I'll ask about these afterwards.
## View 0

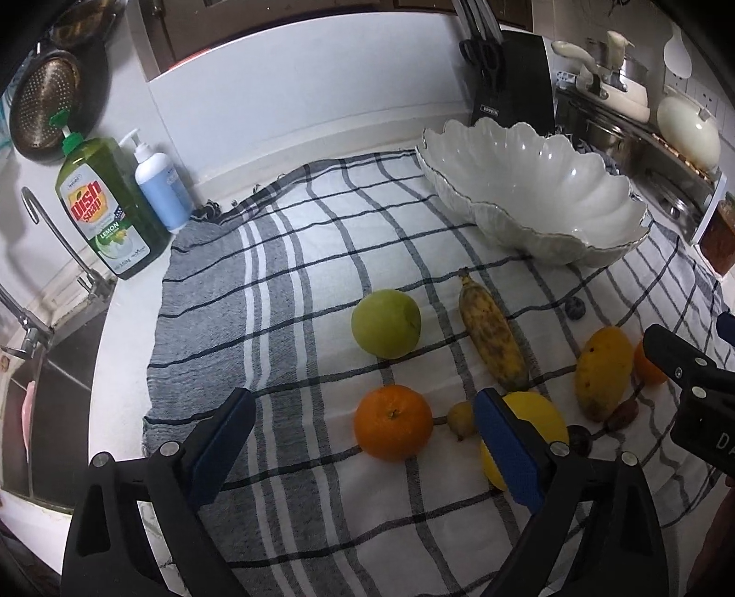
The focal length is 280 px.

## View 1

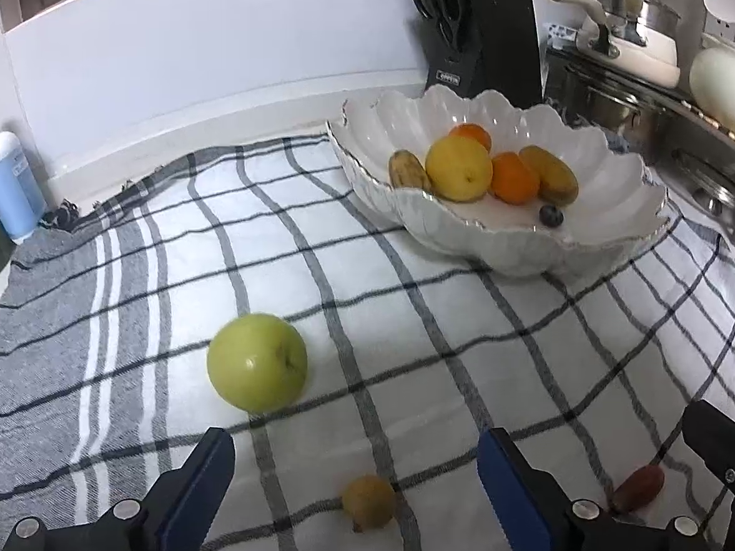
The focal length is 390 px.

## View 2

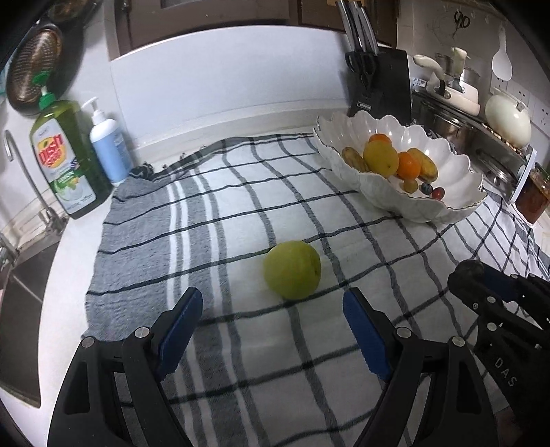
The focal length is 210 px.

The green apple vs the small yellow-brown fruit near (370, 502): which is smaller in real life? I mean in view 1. The small yellow-brown fruit
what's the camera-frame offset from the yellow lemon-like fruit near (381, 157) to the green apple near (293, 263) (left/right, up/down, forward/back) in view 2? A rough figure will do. 0.14 meters to the left, 0.13 meters down and 0.10 meters back
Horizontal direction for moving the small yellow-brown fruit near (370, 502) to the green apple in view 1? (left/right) Left
